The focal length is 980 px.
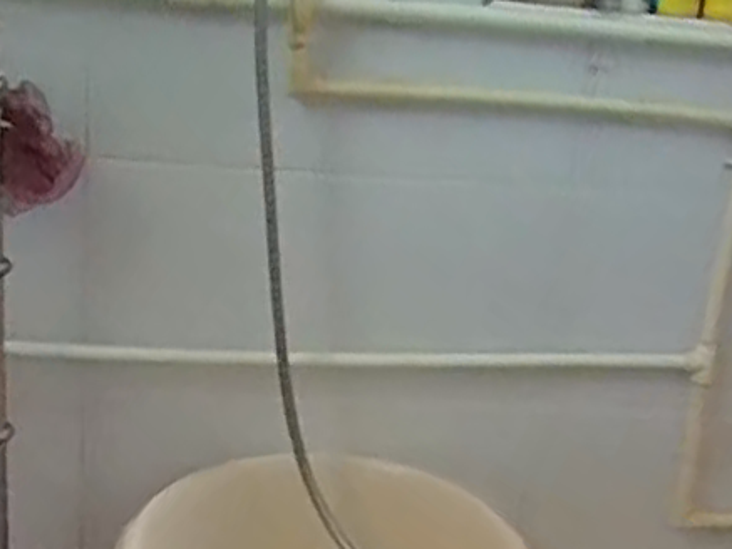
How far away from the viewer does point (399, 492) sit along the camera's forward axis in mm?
1187

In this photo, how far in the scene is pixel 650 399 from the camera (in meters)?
1.285

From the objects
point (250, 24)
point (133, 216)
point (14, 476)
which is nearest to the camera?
point (250, 24)

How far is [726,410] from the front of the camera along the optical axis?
4.235ft

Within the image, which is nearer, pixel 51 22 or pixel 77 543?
pixel 51 22

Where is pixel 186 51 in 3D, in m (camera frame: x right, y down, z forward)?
(-0.187, -0.233, 1.022)

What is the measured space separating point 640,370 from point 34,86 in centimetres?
81.0

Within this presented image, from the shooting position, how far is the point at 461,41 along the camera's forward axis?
1175 mm

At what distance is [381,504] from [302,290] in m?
0.295

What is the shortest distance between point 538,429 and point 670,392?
0.582 ft

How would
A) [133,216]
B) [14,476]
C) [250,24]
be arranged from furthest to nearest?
[14,476] → [133,216] → [250,24]

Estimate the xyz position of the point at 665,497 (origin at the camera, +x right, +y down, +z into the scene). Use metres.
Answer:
(0.412, 0.308, 1.357)

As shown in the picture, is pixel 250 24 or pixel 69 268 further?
pixel 69 268

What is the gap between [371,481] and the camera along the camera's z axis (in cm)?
119.2

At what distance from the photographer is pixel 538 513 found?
4.472ft

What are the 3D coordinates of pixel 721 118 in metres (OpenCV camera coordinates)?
(0.421, -0.186, 1.170)

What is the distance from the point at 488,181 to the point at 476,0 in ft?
1.127

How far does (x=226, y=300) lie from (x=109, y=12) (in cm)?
34.1

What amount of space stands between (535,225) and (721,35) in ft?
1.293

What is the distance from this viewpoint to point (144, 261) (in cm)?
114.4

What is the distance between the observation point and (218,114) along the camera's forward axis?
103.3 centimetres

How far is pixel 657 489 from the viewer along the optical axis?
1.355m

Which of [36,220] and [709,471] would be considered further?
[709,471]
